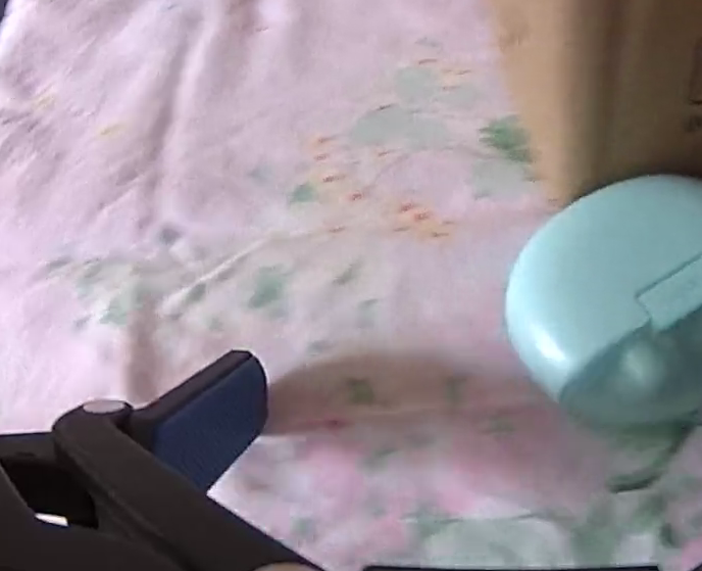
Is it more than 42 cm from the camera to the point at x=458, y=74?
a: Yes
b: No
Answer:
b
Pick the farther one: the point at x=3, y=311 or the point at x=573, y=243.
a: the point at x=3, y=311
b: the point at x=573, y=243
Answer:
a
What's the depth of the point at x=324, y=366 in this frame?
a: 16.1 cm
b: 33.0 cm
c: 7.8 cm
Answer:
a
